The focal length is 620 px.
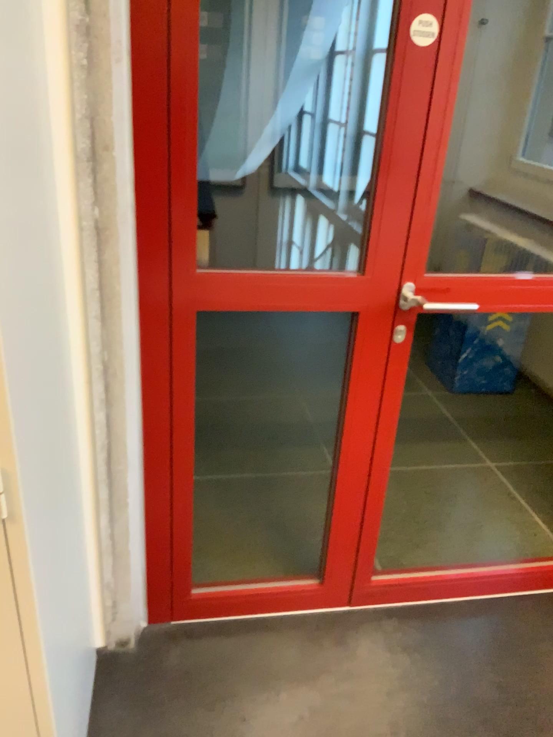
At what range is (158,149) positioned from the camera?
1.29 m

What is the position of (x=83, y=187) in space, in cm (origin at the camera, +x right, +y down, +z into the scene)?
(-39, -35, 124)

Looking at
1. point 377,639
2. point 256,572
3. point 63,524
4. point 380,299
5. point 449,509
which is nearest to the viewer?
point 63,524

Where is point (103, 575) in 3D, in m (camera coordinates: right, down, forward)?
(-0.46, 0.58, 1.66)

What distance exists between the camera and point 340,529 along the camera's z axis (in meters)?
1.82

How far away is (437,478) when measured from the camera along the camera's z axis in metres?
2.66

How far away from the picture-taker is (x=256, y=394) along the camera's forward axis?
3232 mm

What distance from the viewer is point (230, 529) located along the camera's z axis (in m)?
2.27

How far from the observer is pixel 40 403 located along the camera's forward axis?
1.01m

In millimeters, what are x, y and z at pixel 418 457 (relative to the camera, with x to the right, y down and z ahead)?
(647, 443, 2801)

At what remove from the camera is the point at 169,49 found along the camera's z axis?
122 cm

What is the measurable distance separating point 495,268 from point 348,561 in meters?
1.86

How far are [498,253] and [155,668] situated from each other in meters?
2.47

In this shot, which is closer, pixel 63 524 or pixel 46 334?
pixel 46 334

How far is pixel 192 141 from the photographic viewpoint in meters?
1.30

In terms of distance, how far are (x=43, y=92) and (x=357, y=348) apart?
926mm

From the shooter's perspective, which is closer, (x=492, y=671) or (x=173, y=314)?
(x=173, y=314)

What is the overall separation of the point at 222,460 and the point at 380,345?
128 cm

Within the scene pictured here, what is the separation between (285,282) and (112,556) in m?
0.86

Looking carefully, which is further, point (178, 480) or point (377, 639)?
point (377, 639)

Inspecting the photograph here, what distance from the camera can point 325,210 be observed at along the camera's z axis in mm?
4219

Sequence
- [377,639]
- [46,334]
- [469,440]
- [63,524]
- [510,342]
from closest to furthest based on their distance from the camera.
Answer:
[46,334] < [63,524] < [377,639] < [469,440] < [510,342]

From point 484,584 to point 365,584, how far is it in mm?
419
